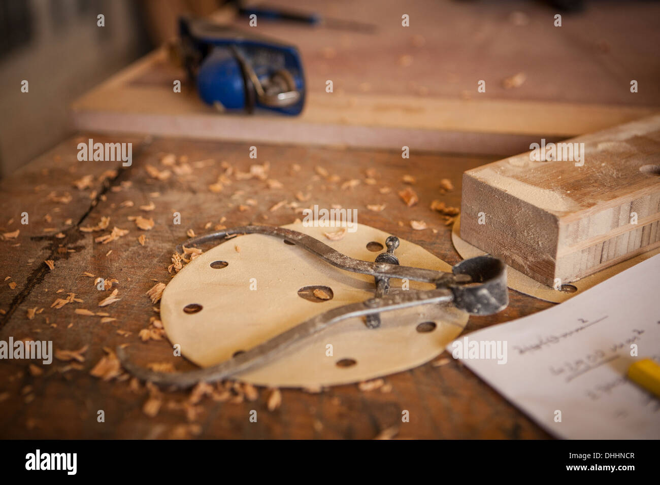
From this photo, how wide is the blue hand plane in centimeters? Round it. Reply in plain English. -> A gripper closing on the blue hand plane needs an opening of about 6 cm.
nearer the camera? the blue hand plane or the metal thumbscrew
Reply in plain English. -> In the comparison between the blue hand plane and the metal thumbscrew, the closer to the camera is the metal thumbscrew.
